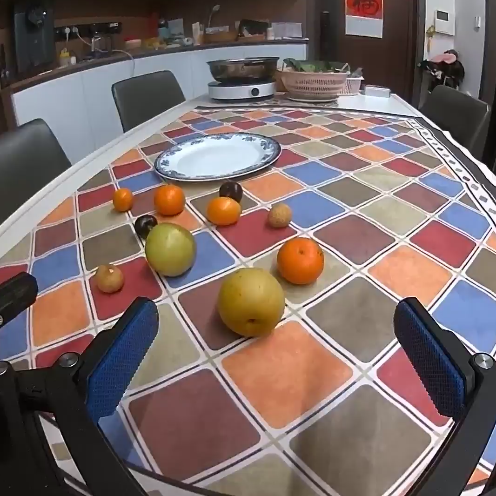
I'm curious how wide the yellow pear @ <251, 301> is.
I'd say 4.7 centimetres.
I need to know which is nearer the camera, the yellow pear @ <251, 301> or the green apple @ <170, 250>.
The yellow pear.
